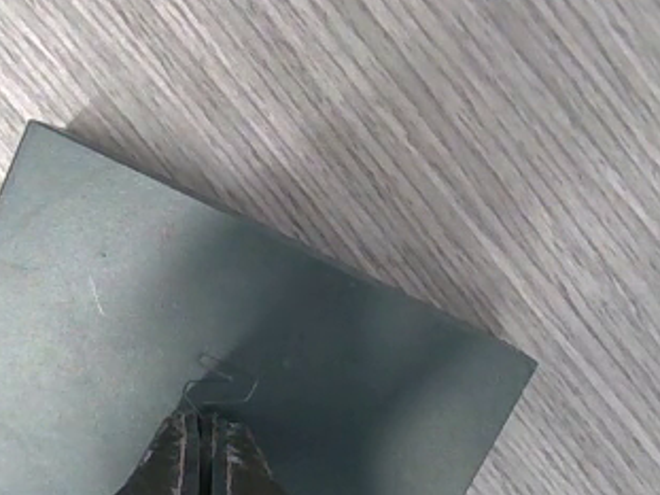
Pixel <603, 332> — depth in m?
around 0.178 m
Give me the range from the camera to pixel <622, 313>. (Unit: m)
around 0.178 m
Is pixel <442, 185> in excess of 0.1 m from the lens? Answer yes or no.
yes
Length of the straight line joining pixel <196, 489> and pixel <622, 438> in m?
around 0.111 m
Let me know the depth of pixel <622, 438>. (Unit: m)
around 0.180 m
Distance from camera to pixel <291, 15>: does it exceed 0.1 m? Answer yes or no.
yes
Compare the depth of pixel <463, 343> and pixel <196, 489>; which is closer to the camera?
pixel <196, 489>
